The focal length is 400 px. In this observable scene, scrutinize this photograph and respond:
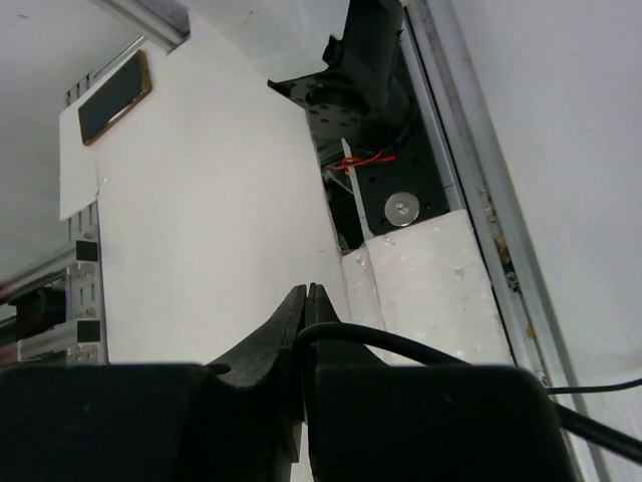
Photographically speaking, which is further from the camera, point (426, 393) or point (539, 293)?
point (539, 293)

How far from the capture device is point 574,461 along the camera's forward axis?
0.253 meters

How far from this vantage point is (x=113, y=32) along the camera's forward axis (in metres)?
0.613

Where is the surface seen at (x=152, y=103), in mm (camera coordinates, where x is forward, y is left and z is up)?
(552, 238, 196)

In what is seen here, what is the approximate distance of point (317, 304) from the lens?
0.123 meters

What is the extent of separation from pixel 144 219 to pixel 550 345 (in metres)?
0.486

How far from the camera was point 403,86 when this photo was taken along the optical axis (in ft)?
1.143

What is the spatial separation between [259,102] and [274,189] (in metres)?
0.107

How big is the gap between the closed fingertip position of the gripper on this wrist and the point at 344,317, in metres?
0.221

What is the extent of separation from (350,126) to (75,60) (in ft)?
2.023

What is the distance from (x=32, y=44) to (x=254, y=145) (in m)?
0.461

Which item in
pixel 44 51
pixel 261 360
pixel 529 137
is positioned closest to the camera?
pixel 261 360

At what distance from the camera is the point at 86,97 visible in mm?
644

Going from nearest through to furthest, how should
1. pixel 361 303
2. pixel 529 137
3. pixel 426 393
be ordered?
pixel 426 393 → pixel 529 137 → pixel 361 303

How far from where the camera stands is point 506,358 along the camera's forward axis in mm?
280

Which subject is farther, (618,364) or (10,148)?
(10,148)

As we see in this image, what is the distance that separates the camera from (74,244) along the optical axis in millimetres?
555

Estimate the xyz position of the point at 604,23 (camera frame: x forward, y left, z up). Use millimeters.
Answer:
(278, -200, 156)

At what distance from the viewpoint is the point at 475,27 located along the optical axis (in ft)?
1.075

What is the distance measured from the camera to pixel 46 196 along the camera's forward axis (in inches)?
39.84

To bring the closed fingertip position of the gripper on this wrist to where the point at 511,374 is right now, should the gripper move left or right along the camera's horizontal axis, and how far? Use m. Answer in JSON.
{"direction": "right", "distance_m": 0.021}

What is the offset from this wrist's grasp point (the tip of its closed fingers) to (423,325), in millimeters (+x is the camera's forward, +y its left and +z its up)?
(165, -85, -46)

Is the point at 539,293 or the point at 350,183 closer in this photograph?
the point at 539,293

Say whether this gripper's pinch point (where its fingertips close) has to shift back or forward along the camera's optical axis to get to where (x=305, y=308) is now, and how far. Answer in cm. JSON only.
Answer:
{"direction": "back", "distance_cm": 3.0}

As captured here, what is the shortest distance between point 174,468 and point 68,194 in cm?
73.4

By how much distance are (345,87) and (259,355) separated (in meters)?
0.192

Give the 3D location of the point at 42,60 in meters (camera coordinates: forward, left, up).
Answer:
(0.645, 0.462, 0.301)
